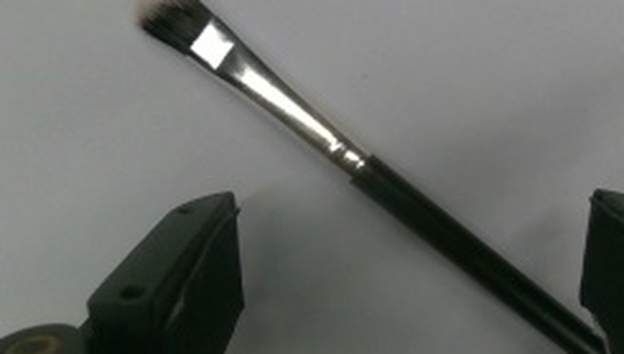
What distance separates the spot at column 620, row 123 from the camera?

11.3 cm

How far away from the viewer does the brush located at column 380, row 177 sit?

11.1 cm

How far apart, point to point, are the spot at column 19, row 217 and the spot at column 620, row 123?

12.5 cm

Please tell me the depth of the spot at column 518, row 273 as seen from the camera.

11.2 cm

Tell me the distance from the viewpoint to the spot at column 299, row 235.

11.3 cm

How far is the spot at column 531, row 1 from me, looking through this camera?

11.3 cm

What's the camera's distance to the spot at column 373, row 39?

11.3 cm

